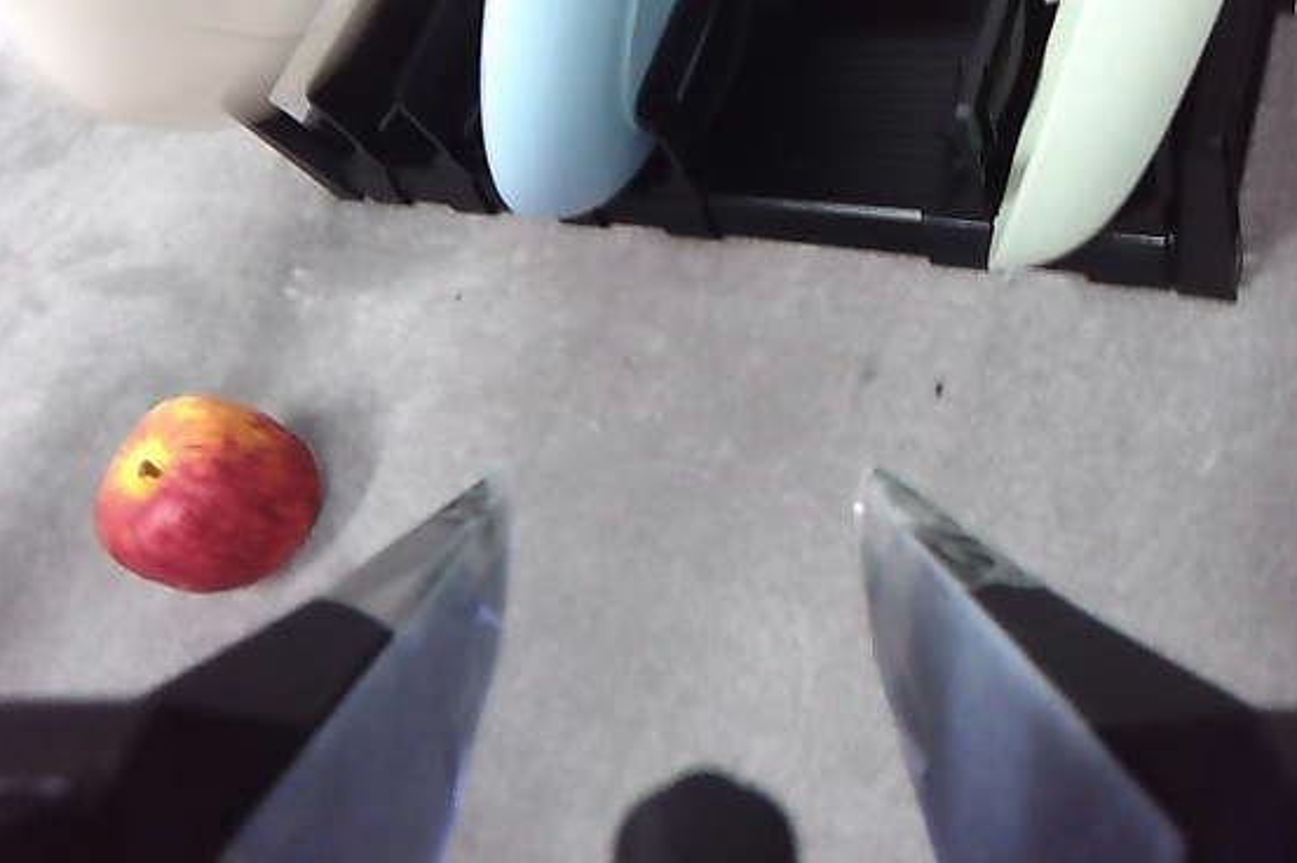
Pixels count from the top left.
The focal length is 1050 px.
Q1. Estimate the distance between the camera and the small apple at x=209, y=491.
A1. about 38.2 centimetres

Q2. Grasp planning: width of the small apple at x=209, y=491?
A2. about 7.9 centimetres

